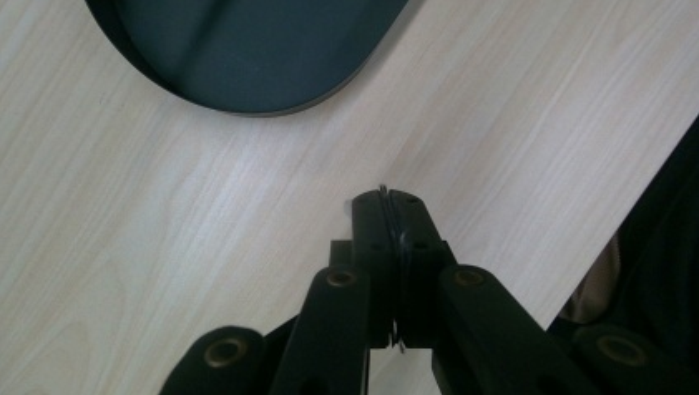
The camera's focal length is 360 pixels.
**Question:** Report the depth value at the tray seen at (x=248, y=48). Report lengths in inches. Tell me briefly.
**Answer:** Looks like 7.8 inches.

**Question:** depth check: pixel (x=485, y=291) vs pixel (x=233, y=29), which is farther
Tell me briefly.
**Answer:** It's pixel (x=233, y=29).

**Question:** What distance is pixel (x=487, y=43) from the camera at, in inches? Tell me briefly.
**Answer:** I'd estimate 8.1 inches.

